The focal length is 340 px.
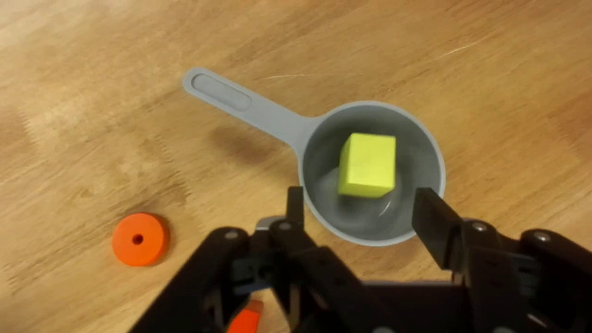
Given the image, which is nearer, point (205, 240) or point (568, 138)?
point (205, 240)

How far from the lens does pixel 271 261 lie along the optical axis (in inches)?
4.55

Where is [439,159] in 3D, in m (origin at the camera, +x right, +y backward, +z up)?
(0.085, -0.203, 0.005)

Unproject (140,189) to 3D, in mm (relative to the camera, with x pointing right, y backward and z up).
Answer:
(-116, -251, -16)

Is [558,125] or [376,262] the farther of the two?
[558,125]

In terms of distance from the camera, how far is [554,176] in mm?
265

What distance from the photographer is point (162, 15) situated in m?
0.279

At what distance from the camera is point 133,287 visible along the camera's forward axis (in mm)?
237

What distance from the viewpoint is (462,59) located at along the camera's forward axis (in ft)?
0.926

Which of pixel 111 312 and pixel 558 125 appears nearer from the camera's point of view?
pixel 111 312

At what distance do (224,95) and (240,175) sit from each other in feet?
0.226

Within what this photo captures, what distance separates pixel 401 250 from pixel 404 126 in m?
0.093

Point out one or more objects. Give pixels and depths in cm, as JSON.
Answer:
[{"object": "grey cup", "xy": [418, 153], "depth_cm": 22.1}, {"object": "yellow block", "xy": [370, 162], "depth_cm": 21.6}]

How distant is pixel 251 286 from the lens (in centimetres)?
11.6

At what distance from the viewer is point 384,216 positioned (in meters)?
0.246

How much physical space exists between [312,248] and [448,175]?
19.4 centimetres

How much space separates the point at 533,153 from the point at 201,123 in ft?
0.859

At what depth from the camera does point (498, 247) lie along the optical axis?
0.109 metres
